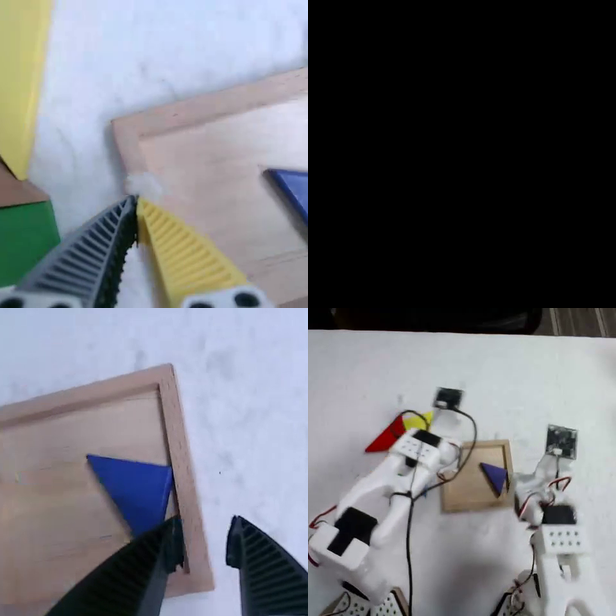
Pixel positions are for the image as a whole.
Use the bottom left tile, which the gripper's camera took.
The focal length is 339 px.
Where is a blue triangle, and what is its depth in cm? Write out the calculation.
Location: (132, 488)
Edge pixels: (110, 497), (163, 465)
Size in the image = √((163 - 110)² + (497 - 465)²) = 62 px
Actual size ≈ 3.3 cm
Distance = focal length × actual size / size in the image = 339 × 3.3 / 62 = 18.0 cm
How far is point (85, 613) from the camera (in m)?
0.081
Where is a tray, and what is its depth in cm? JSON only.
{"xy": [180, 453], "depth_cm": 17.6}
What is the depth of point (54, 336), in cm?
21.1
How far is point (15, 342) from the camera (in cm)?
21.4
